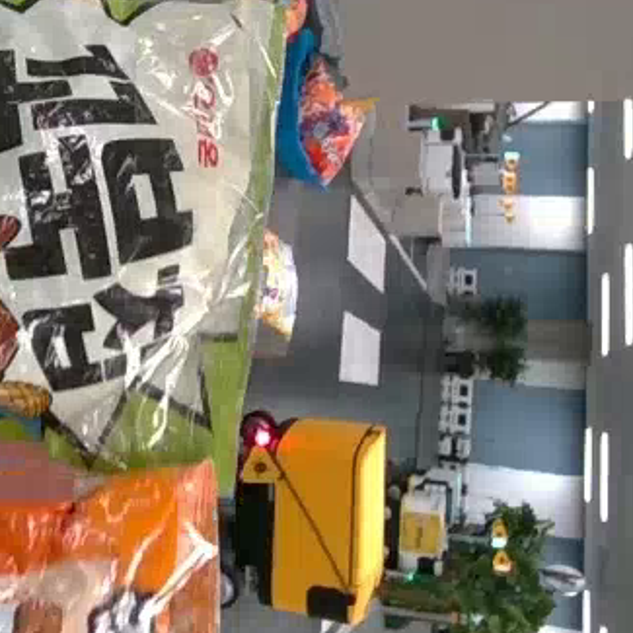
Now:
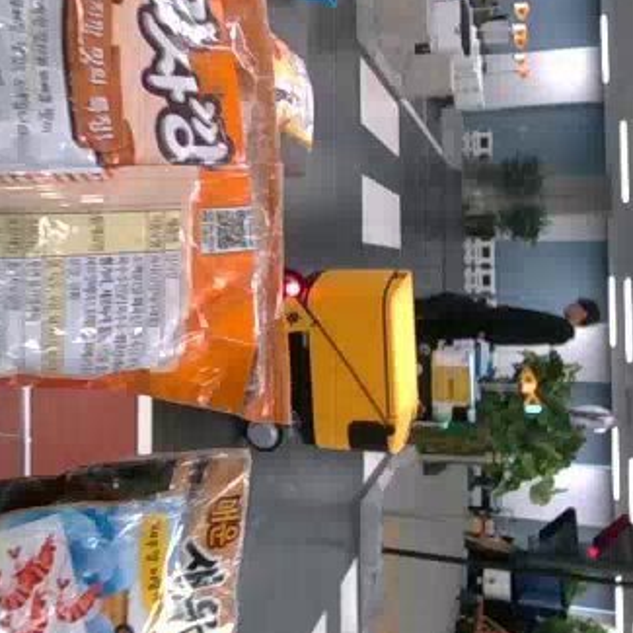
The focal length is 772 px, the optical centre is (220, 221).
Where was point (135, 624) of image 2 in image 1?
out of view
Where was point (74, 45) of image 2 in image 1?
out of view
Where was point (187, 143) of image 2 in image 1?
out of view
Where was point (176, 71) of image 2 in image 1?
out of view
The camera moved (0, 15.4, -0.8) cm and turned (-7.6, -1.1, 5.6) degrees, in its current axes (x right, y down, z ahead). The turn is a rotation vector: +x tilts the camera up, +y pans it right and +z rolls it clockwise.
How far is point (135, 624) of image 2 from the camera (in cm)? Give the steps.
In image 1: out of view, so can't triangulate
Depth ≈ 21.1 cm
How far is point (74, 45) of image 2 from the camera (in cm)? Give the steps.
In image 1: out of view, so can't triangulate
Depth ≈ 20.7 cm
